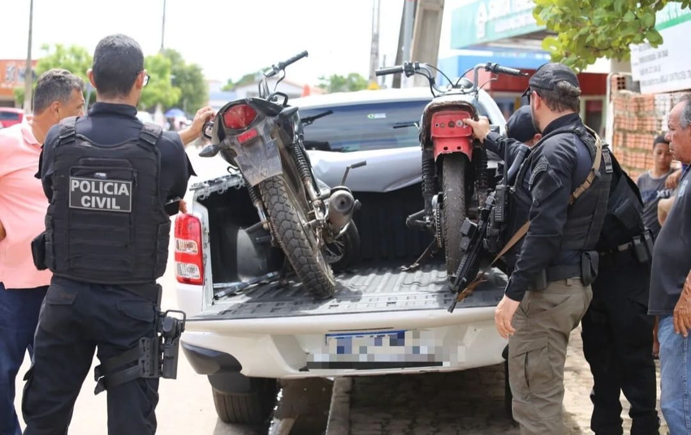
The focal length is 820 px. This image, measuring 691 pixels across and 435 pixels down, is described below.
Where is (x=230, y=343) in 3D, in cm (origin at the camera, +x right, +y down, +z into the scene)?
(-56, 61, 397)

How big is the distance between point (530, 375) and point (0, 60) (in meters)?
64.4

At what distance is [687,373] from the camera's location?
3195mm

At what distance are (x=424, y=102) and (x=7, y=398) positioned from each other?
10.6 ft

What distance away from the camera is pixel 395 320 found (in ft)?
12.5

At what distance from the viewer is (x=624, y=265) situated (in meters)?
3.86

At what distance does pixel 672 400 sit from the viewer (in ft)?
10.6

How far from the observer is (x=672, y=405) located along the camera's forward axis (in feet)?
10.6

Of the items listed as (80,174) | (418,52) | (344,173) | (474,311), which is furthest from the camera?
(418,52)

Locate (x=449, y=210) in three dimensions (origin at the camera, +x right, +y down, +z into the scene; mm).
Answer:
(547, -37, 4312)

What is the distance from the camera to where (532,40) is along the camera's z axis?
18984mm

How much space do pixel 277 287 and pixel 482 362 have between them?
137cm

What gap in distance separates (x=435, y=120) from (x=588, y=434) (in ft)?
6.28

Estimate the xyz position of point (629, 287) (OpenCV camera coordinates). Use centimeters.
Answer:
(133, 33, 385)

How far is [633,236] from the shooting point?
151 inches

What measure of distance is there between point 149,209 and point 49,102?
1142mm

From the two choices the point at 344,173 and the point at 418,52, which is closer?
the point at 344,173

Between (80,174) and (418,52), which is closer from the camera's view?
(80,174)

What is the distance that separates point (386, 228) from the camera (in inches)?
217

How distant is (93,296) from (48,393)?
417mm

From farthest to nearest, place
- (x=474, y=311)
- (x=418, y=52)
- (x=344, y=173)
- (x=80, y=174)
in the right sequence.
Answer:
(x=418, y=52), (x=344, y=173), (x=474, y=311), (x=80, y=174)

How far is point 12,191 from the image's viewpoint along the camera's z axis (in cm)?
388

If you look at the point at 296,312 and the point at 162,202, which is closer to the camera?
the point at 162,202
